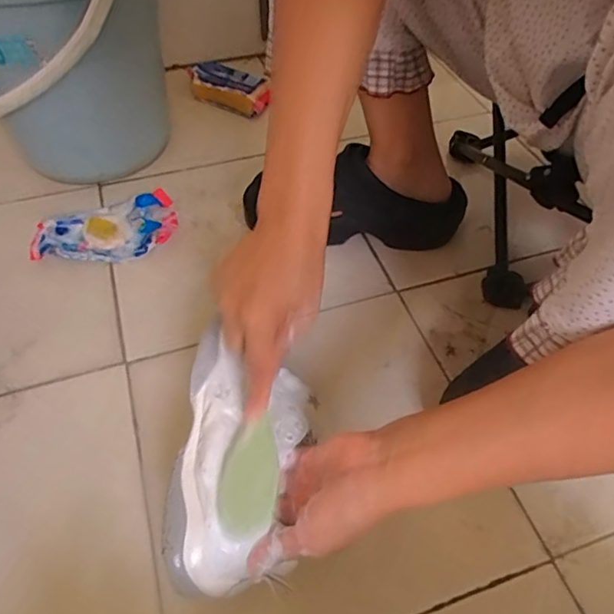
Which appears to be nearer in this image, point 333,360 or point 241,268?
point 241,268

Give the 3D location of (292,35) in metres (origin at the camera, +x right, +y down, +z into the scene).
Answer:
(-0.010, -0.188, 0.371)

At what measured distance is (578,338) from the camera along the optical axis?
316mm

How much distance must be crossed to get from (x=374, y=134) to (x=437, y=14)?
0.427 ft

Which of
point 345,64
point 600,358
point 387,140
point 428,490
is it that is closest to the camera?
point 600,358

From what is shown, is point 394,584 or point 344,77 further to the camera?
point 394,584

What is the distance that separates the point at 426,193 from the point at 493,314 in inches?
6.10

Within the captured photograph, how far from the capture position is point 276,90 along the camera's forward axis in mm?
383

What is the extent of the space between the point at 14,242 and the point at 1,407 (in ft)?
0.79

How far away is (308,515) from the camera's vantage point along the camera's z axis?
34.6 cm

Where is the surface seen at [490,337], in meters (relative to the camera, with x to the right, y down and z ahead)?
(0.197, 0.032, 0.565)

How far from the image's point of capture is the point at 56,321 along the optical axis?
57.9 cm

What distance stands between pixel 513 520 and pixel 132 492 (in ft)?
1.07

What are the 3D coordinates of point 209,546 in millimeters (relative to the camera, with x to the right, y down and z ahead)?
(-67, 164, 366)

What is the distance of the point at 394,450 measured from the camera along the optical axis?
1.103 feet

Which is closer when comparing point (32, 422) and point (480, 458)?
point (480, 458)

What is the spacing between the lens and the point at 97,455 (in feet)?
1.59

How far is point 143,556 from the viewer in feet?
1.40

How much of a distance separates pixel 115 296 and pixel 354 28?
38.1 cm

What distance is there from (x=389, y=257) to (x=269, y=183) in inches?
10.97

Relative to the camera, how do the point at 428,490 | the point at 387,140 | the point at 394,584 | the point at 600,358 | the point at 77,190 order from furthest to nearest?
the point at 77,190 > the point at 387,140 > the point at 394,584 > the point at 428,490 > the point at 600,358

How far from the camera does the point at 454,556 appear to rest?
0.43 m

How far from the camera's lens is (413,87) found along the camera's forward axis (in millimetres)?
527
